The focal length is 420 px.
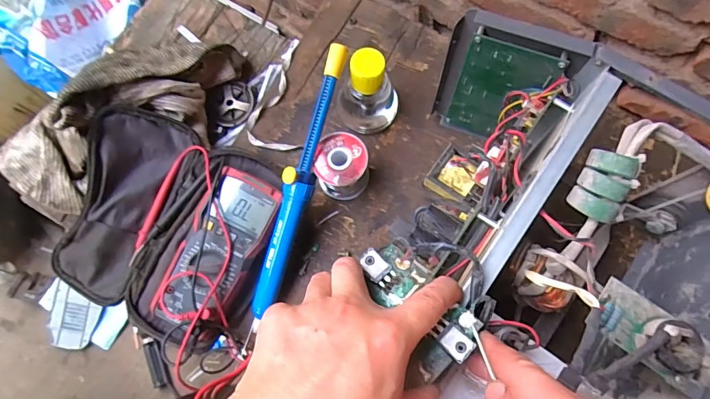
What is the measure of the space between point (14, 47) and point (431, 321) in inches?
52.83

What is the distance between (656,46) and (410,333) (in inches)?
23.48

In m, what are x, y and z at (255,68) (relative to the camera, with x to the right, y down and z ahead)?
(-0.139, -0.183, 0.586)

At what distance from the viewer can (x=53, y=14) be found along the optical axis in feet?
3.51

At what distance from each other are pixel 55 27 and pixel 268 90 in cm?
88.5

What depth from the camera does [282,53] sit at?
23.03 inches

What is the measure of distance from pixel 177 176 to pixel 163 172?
0.066 ft

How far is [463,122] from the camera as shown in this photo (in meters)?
0.51

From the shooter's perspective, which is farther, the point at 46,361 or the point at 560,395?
the point at 46,361

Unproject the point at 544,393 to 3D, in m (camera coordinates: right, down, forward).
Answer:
(0.093, 0.095, 0.205)

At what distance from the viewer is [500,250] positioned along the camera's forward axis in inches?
11.87

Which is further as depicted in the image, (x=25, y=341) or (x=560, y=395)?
(x=25, y=341)

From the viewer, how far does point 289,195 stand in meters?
0.47

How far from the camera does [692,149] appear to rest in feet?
1.13

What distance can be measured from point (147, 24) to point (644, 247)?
729 millimetres

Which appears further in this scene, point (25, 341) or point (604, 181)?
point (25, 341)

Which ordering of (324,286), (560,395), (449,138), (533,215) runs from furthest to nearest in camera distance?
(449,138) > (533,215) > (324,286) > (560,395)

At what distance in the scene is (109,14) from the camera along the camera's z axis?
3.848 feet

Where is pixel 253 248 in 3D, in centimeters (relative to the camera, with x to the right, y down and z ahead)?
(-11.5, 5.5, 47.2)

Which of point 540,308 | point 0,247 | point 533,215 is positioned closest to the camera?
point 533,215

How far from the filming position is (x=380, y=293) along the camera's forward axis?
0.980ft

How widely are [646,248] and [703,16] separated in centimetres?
29.6

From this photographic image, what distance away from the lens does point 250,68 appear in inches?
22.98
